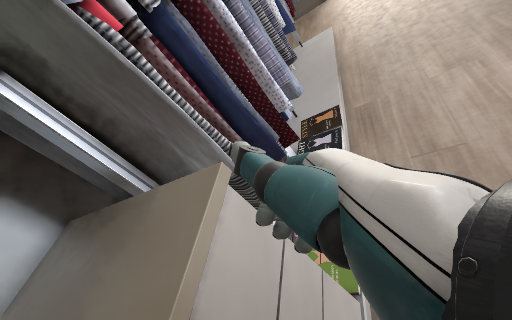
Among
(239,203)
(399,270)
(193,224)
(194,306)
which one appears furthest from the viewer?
(239,203)

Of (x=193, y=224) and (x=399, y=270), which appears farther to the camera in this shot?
(x=193, y=224)

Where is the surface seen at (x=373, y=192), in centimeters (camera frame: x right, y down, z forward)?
(3.4, 0.9, 7.3)

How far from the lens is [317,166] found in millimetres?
116

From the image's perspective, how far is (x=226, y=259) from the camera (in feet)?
1.116

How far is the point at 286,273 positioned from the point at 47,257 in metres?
0.543

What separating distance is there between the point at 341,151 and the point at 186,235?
25.3 cm

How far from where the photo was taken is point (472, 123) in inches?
37.39

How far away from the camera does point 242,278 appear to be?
0.354 metres

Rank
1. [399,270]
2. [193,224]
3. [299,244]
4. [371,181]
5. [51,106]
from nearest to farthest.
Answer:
1. [399,270]
2. [371,181]
3. [299,244]
4. [193,224]
5. [51,106]

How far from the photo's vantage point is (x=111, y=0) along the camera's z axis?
385 mm

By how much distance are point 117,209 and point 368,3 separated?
98.17 inches

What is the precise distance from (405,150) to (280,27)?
735 mm

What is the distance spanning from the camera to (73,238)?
556 millimetres

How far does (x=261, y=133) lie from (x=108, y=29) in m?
0.413

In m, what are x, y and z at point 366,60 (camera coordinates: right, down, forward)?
(0.706, -0.636, 1.624)

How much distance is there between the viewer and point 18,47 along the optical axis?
1.220 ft

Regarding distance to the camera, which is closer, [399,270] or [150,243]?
[399,270]

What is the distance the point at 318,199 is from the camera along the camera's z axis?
0.298 ft

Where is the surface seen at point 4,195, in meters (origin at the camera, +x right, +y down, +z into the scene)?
(-0.567, 0.080, 0.573)

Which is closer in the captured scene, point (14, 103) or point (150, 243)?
point (150, 243)

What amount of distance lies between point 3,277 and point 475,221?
0.787m

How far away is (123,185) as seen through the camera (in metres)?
0.529
